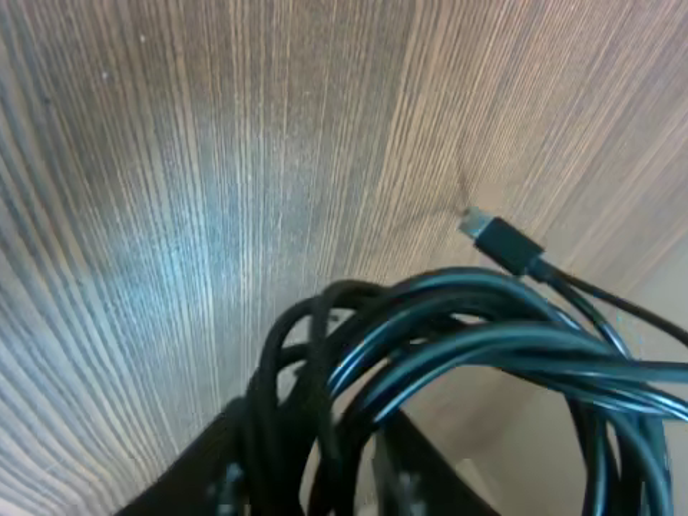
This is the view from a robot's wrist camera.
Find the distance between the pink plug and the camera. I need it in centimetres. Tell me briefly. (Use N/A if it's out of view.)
N/A
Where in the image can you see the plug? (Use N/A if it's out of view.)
(x=509, y=248)
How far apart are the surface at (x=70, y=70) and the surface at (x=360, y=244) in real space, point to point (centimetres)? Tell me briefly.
Roughly 15.4 centimeters.
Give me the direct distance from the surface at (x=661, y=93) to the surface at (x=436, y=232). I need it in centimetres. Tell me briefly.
Somewhere around 15.0 centimeters.
